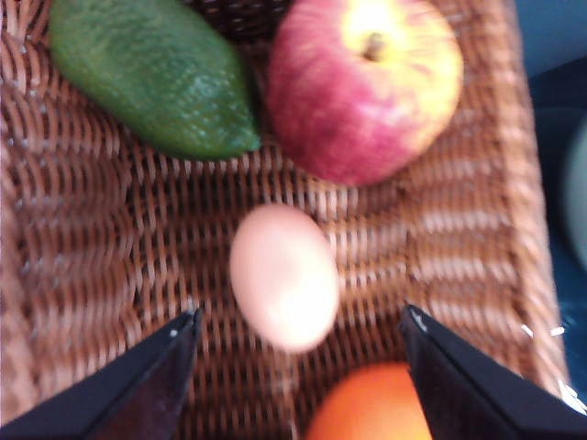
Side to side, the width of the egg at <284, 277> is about 4 centimetres.
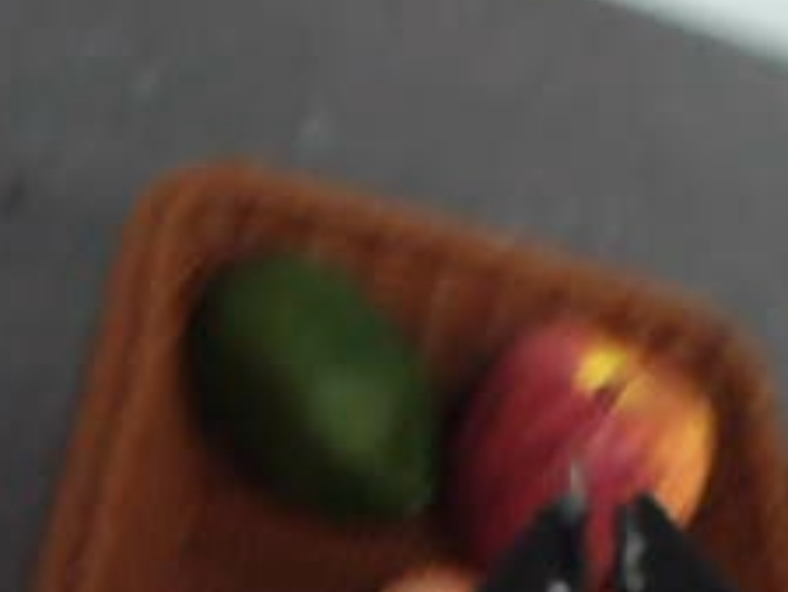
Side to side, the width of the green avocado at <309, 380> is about 5 centimetres.
